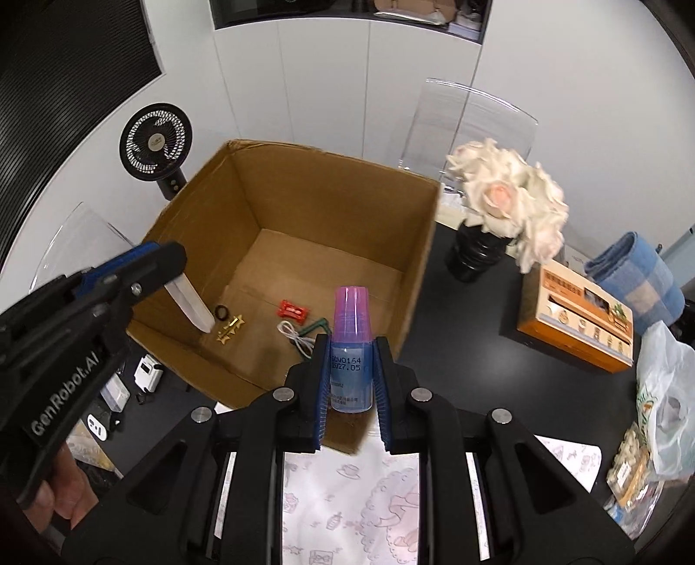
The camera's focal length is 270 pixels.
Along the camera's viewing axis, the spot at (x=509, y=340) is 40.6 cm out.
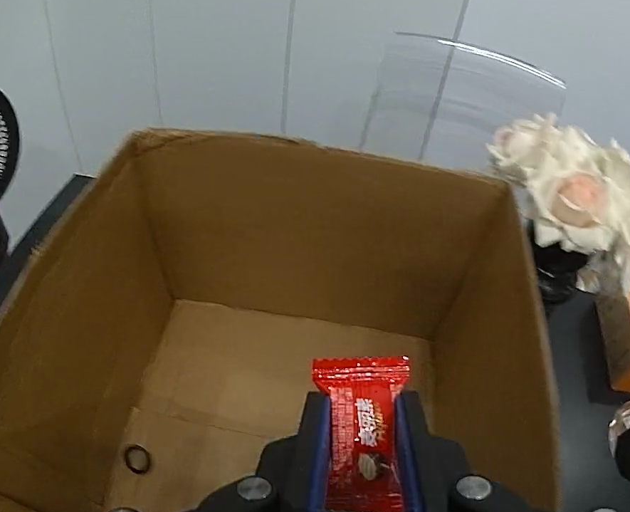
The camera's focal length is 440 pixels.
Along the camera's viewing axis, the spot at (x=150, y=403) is 37.5 cm out.
